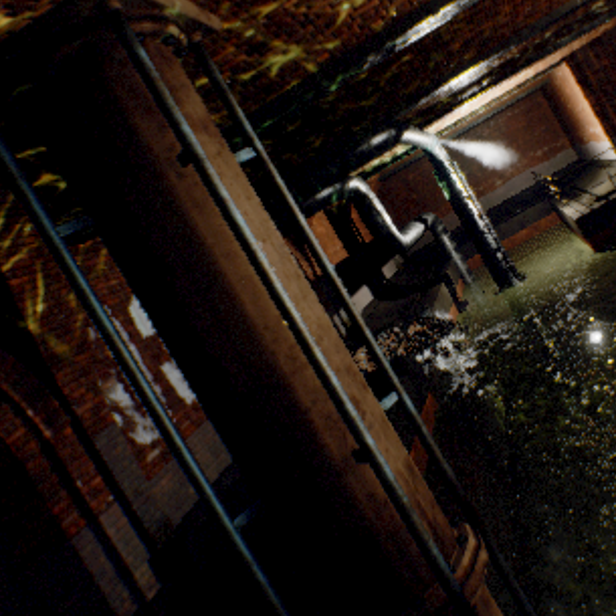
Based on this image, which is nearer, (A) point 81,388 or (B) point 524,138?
(A) point 81,388

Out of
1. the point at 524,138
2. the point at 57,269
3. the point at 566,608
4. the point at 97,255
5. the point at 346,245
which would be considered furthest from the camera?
the point at 524,138

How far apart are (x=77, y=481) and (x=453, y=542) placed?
4852 mm

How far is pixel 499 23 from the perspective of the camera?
31.7 ft

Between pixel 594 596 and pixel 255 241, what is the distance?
1078cm

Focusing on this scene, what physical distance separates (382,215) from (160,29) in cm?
1241

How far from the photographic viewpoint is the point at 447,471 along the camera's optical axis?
5.06 m

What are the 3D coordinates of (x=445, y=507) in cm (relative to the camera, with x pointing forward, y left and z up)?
(1101, -236, -327)

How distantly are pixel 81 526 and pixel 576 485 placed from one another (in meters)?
11.4

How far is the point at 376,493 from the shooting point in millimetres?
4300

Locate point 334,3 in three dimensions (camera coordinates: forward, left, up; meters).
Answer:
(5.49, -0.24, 2.71)

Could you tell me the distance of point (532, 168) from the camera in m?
29.0

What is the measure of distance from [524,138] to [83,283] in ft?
92.6

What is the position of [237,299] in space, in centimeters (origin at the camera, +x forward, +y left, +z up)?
(419, 40, 8)

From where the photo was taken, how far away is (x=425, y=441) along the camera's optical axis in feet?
16.6

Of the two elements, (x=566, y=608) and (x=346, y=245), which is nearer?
(x=566, y=608)

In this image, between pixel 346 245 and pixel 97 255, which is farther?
pixel 346 245

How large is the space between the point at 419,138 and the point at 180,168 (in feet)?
43.1

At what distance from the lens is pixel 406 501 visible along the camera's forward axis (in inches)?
159

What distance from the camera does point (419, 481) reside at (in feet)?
15.0

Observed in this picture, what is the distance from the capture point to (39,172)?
6.33m

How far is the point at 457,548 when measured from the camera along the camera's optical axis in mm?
4569

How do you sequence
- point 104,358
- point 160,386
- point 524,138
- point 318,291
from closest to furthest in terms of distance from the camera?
point 104,358
point 160,386
point 318,291
point 524,138
